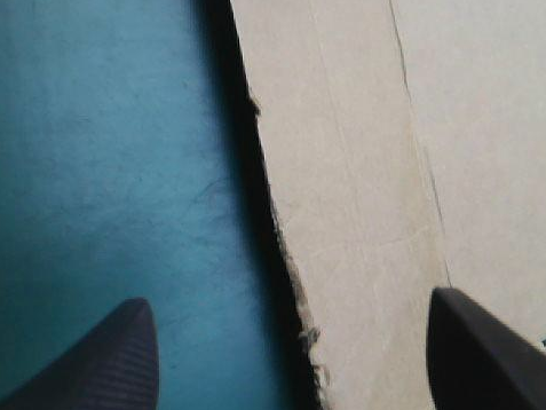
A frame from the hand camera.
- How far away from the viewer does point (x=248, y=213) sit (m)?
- roughly 0.258 meters
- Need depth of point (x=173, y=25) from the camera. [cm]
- roughly 25.1 centimeters
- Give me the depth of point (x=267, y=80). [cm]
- roughly 26.4 centimeters
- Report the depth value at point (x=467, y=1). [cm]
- roughly 31.3 centimeters
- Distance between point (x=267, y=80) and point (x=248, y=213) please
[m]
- roughly 0.063 meters
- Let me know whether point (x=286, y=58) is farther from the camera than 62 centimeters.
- nope
